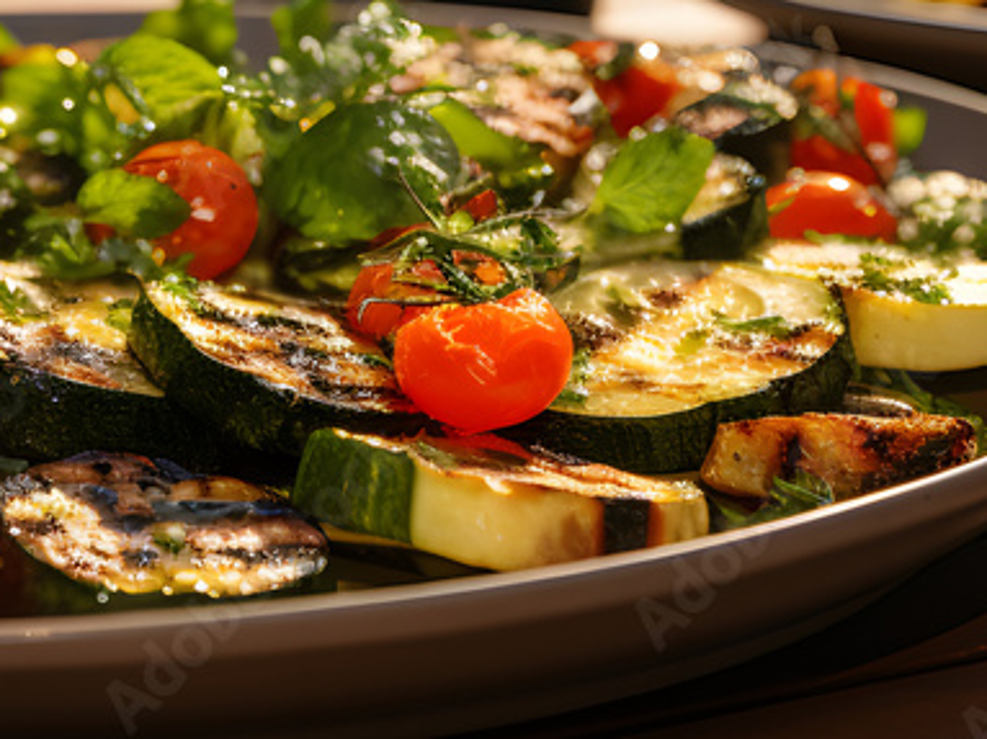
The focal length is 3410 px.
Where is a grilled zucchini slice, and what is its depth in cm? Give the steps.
Pixel: (488, 500)
Edges: (297, 480), (704, 521)
Span in pixels = sqrt((704 - 297)^2 + (521 - 480)^2) = 409 px
Real span ≈ 6.2 cm
Distance from the camera = focal length * real span / span in pixels = 3410 * 6.2 / 409 = 51.7 cm
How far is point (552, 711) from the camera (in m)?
0.508
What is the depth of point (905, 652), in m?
0.534
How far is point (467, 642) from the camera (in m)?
0.477
